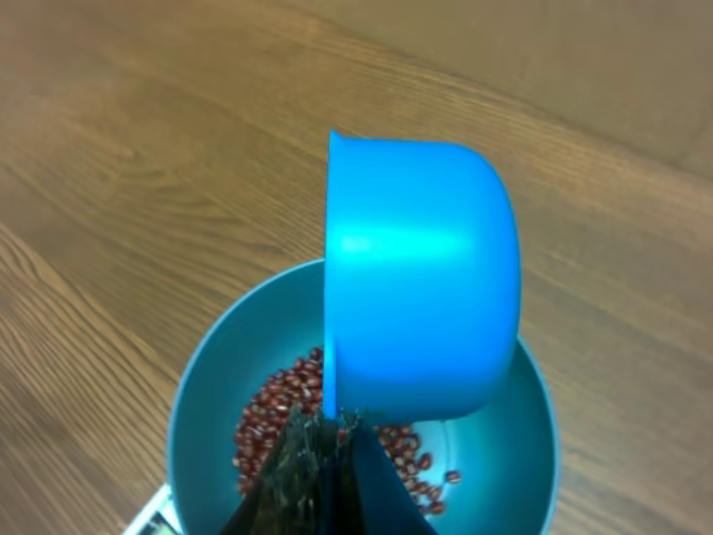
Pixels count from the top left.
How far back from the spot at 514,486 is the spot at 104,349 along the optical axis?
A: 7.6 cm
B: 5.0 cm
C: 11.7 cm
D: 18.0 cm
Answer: C: 11.7 cm
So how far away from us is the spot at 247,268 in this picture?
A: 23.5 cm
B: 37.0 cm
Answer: B: 37.0 cm
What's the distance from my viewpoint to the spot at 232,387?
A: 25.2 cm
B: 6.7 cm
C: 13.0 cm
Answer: A: 25.2 cm
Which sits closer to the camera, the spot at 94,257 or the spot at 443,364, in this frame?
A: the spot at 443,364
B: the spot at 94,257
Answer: A: the spot at 443,364
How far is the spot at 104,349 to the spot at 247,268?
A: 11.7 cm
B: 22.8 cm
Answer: A: 11.7 cm
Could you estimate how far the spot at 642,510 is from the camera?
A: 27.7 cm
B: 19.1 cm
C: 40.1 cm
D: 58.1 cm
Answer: A: 27.7 cm
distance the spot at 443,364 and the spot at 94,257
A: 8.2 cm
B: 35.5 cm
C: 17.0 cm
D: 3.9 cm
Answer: B: 35.5 cm
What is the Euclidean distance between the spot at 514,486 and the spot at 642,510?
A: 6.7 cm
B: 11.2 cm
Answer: B: 11.2 cm
